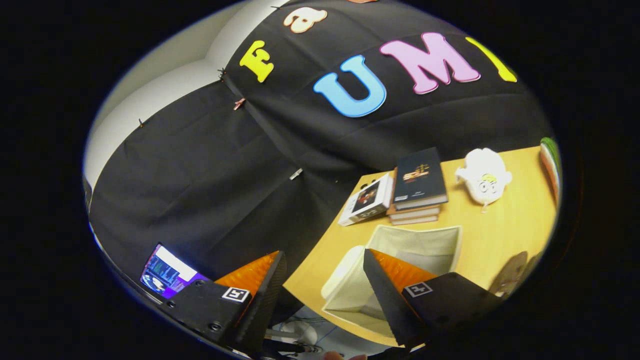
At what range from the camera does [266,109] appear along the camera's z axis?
37.25 inches

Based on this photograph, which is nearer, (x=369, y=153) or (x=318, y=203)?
(x=369, y=153)

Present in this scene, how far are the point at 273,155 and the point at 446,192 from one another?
1019 millimetres

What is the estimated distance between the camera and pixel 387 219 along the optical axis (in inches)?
21.54

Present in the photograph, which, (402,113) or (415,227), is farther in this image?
(402,113)

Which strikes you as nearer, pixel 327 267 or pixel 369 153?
pixel 327 267

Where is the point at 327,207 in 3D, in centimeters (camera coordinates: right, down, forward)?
(2.3, 17.5, 118.4)

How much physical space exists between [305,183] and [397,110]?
80.1cm

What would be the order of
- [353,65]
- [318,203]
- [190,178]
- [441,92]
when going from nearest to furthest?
[441,92], [353,65], [190,178], [318,203]

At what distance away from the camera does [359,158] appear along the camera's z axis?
87.0 cm

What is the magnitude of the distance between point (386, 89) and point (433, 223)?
0.625m

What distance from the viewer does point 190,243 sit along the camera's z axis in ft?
2.112

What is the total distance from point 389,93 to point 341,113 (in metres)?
0.272

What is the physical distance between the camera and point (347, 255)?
19.34 inches

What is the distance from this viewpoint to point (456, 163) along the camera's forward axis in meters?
0.520

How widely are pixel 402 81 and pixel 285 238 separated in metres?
1.159

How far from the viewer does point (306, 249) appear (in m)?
1.046

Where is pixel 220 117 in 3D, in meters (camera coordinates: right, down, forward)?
(-0.742, -0.566, 0.902)

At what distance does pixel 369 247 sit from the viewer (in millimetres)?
314

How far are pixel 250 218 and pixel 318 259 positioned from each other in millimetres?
536

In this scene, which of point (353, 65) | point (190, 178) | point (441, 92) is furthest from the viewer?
point (190, 178)

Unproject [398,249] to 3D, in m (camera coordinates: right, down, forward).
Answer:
(0.192, 0.190, 0.369)

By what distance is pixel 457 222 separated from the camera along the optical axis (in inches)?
13.74
